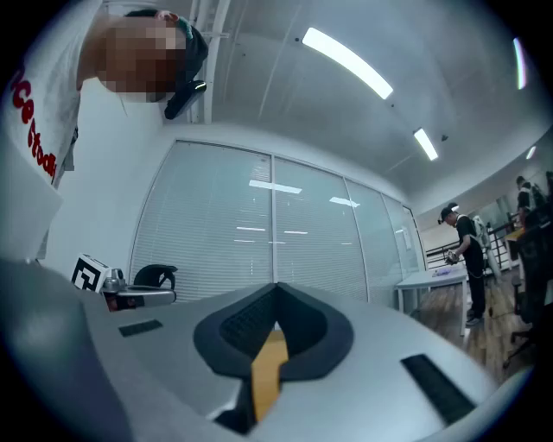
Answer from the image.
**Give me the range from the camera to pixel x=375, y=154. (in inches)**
I'd say 97.5 in.

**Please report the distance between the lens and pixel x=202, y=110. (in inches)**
That's 44.4 in.

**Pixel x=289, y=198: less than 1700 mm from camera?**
yes

